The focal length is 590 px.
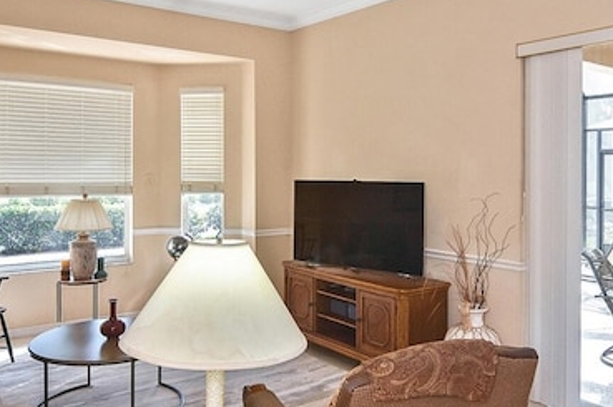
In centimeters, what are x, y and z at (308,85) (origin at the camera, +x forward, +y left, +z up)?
(554, -2, 112)

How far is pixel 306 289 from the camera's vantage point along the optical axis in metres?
4.91

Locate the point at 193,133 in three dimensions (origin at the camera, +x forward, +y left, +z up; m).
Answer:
(6.04, 1.16, 0.72)

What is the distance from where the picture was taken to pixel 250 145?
571cm

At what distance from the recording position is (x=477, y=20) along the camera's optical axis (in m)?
3.99

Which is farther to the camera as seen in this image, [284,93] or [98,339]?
[284,93]

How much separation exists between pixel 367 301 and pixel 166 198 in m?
2.74

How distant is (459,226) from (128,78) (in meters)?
3.62

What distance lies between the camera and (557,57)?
3616 millimetres

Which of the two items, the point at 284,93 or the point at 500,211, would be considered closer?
the point at 500,211

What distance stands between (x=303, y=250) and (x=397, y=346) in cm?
138

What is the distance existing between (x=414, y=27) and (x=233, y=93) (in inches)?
85.5

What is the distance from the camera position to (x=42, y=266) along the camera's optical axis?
18.2 feet

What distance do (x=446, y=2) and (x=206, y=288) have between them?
3469mm

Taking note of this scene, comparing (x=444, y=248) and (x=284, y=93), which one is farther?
(x=284, y=93)

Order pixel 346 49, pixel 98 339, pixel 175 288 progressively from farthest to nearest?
pixel 346 49
pixel 98 339
pixel 175 288

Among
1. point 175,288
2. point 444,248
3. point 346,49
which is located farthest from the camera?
point 346,49

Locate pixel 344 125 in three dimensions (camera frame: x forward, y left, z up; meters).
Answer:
(5.13, -0.34, 0.69)

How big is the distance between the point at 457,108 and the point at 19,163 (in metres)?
3.91

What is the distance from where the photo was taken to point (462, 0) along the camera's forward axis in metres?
4.09

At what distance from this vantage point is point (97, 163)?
576cm

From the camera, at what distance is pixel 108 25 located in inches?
185

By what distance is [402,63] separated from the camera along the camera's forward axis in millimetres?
4555
